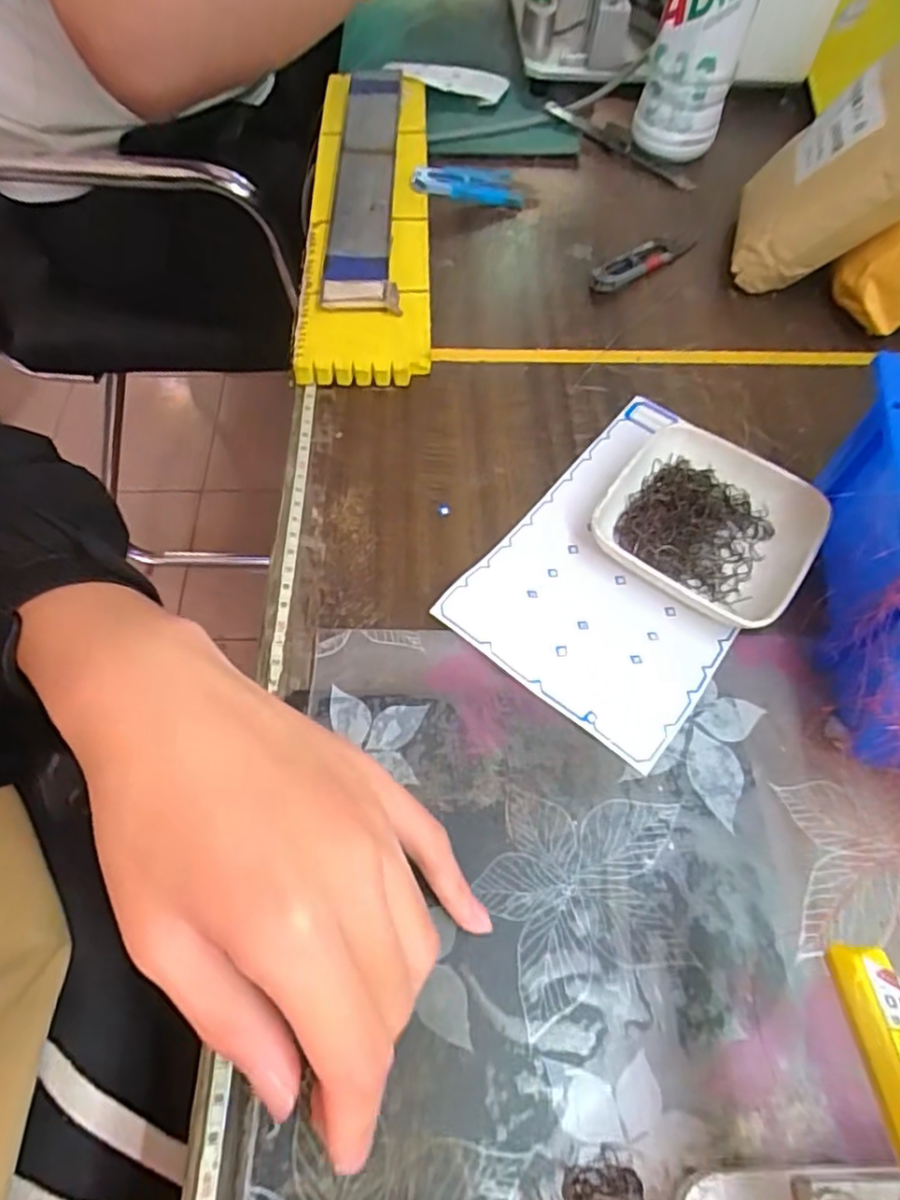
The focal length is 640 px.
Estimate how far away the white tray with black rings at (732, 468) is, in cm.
32.4
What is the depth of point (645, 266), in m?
0.445
